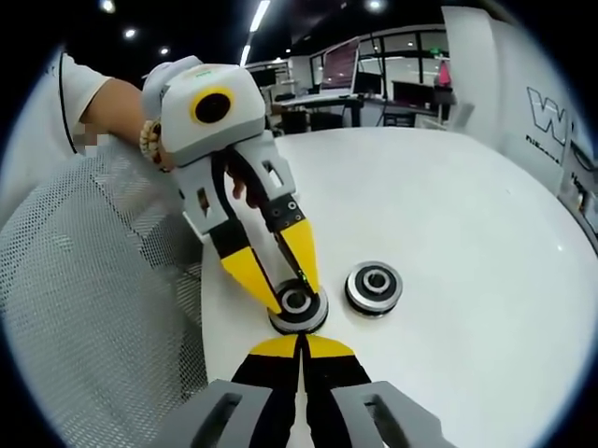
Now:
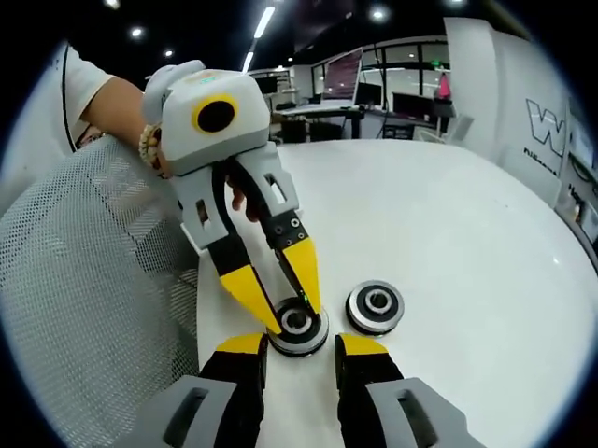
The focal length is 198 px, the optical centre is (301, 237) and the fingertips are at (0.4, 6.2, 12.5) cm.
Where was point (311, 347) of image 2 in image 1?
[311, 326]
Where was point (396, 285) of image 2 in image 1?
[394, 265]
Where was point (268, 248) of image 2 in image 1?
[268, 232]
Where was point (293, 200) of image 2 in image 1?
[290, 184]
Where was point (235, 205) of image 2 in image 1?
[236, 194]
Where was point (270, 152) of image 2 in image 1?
[267, 140]
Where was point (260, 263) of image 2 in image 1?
[260, 248]
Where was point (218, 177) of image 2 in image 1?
[217, 166]
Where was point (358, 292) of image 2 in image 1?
[356, 272]
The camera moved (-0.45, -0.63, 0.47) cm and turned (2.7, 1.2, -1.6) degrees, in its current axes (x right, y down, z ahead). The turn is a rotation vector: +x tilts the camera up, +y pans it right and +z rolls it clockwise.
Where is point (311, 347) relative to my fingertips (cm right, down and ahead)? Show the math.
Same point in image 1: (311, 326)
Lens distortion: too large to triangulate
Depth by eye ≈ 10.8 cm
Right of the camera ≈ 0.6 cm
Down from the camera ≈ 6.8 cm
From the fingertips = (right, down, depth) - fingertips = (0.6, 6.8, 10.8) - (0.4, 6.2, 12.5) = (0.2, 0.6, -1.7) cm
Between the fingers? yes
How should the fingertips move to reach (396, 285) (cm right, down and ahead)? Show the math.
Same point in image 1: (394, 265)
Lens distortion: small
With the camera's turn undone = (394, 265) rotated by (-2.7, -1.2, 1.6) degrees = (389, 277)
Parallax in y = 277 - 285 = -8 px, too small to triangulate
Depth by eye ≈ 15.8 cm
Right of the camera ≈ 8.5 cm
Down from the camera ≈ 4.3 cm
From the fingertips = (right, down, depth) - fingertips = (8.5, 4.3, 15.8) - (0.4, 6.2, 12.5) = (8.1, -1.9, 3.3) cm
Between the fingers? no
